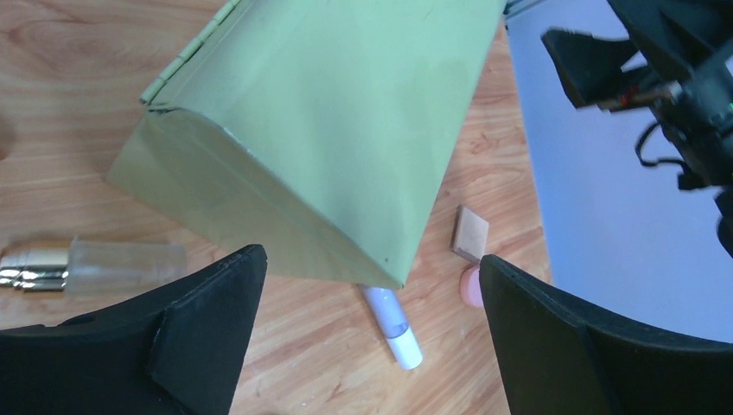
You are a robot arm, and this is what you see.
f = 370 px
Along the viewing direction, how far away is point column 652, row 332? 2.9 in
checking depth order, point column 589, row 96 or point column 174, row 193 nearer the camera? point column 174, row 193
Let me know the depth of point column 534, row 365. 3.8 in
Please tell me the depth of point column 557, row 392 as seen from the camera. 3.3 in
